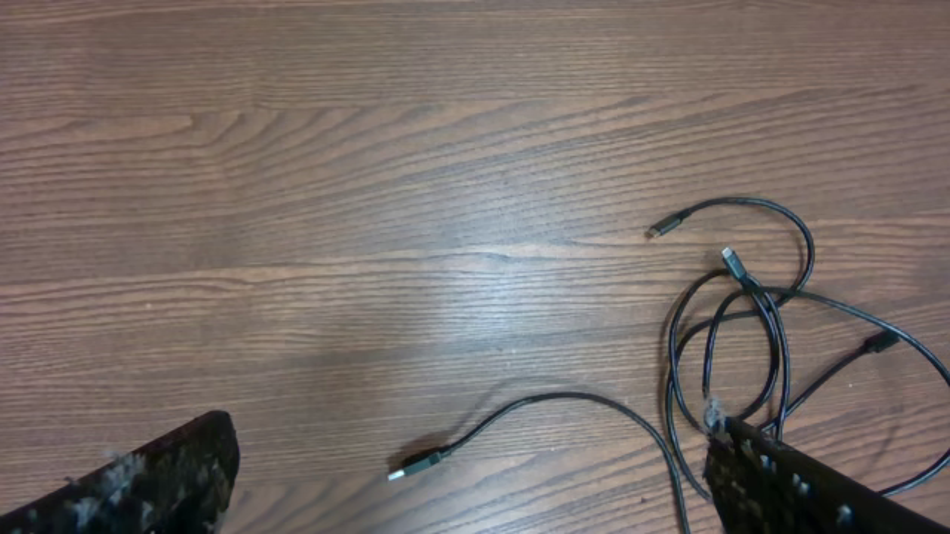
Lining up with the small plug at [431, 457] — what's the left/right and up/down move for the gripper?
33 mm left, then 205 mm down
Approach-axis distance from fingertips to the small plug at [431, 457], please.
183 mm
